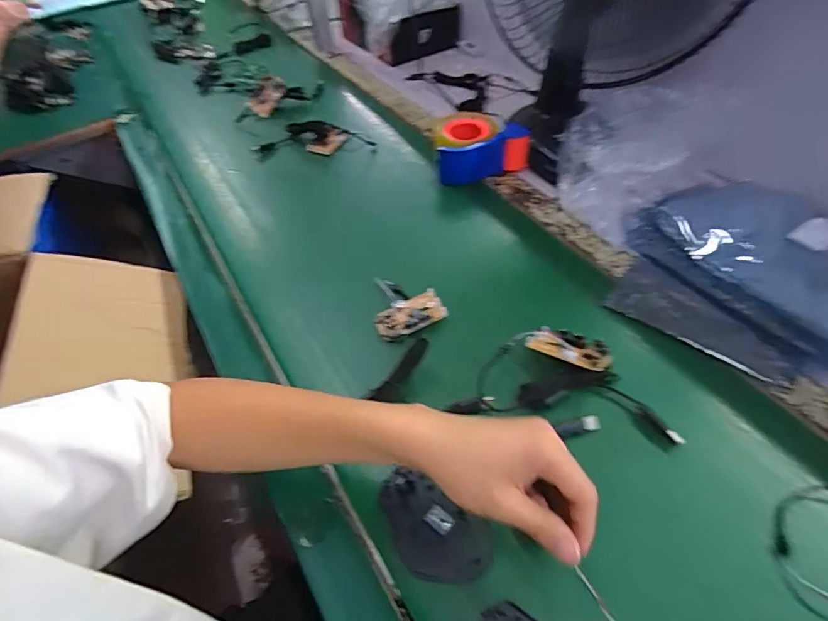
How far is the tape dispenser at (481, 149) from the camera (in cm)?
74.0
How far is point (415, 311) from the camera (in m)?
0.541
